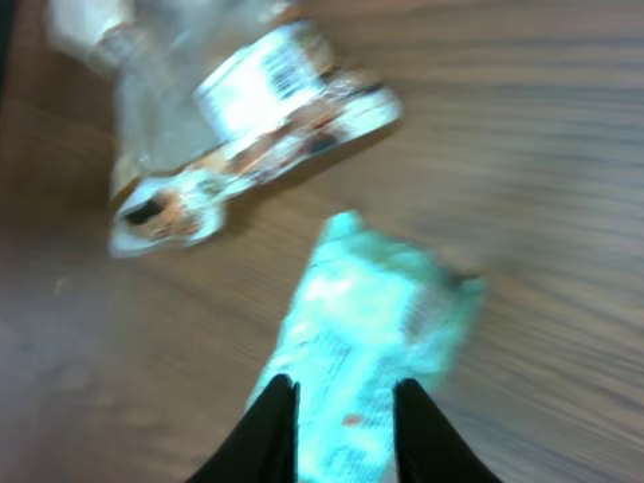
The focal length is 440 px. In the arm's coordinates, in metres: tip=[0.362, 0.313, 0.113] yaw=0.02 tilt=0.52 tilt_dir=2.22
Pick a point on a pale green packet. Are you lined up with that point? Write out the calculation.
Pale green packet: at (384, 309)
Going straight down, the gripper lands at: (432, 316)
Offset right in the picture ≈ -0.022 m
Offset up in the picture ≈ 0.002 m
Picture right, in the arm's axes = (cos(yaw), sin(yaw)) = (cos(0.02), sin(0.02)) = (1.000, 0.020)
Picture up, in the arm's axes = (-sin(yaw), cos(yaw)) = (-0.020, 1.000)
Move = offset right × picture right + offset up × picture up = -0.022 × (1.000, 0.020) + 0.002 × (-0.020, 1.000) = (-0.022, 0.002) m
New position = tip + move = (0.362, 0.313) + (-0.022, 0.002) = (0.340, 0.315) m
Distance to move = √((-0.022)² + 0.002²) = 0.022 m
Lined up (within 0.02 m)? 0.022 ≥ 0.02, so no
